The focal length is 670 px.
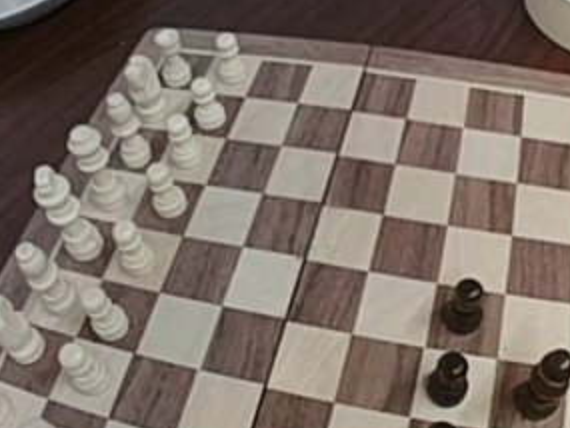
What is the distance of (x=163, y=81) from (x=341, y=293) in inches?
6.72

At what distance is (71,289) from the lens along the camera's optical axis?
0.953ft

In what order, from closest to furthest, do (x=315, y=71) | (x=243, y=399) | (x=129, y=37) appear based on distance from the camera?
(x=243, y=399) < (x=315, y=71) < (x=129, y=37)

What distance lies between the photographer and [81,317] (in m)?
0.291

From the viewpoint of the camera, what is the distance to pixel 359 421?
0.817 feet

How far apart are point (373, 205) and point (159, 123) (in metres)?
0.127

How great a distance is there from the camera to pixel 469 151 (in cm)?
32.0

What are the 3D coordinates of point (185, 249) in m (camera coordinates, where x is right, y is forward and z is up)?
(-0.046, 0.306, -0.016)

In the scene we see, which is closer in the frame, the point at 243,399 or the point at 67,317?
the point at 243,399

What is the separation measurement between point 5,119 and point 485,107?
0.299 metres

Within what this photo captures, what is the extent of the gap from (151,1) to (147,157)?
18.4 centimetres

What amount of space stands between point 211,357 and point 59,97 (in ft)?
0.752

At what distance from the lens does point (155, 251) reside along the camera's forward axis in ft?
1.009

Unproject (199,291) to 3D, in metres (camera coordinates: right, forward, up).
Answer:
(-0.038, 0.292, -0.034)

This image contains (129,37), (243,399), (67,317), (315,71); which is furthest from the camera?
(129,37)

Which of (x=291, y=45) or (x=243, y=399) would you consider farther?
(x=291, y=45)

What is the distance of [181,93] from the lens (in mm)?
366

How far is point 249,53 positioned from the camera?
38.2 cm

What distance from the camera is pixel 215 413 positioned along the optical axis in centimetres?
25.8

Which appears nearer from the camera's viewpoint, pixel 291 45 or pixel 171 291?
pixel 171 291

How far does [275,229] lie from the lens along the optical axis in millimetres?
307

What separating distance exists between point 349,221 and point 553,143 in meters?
0.112

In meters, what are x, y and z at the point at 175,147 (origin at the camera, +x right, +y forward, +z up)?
(-0.055, 0.330, 0.033)
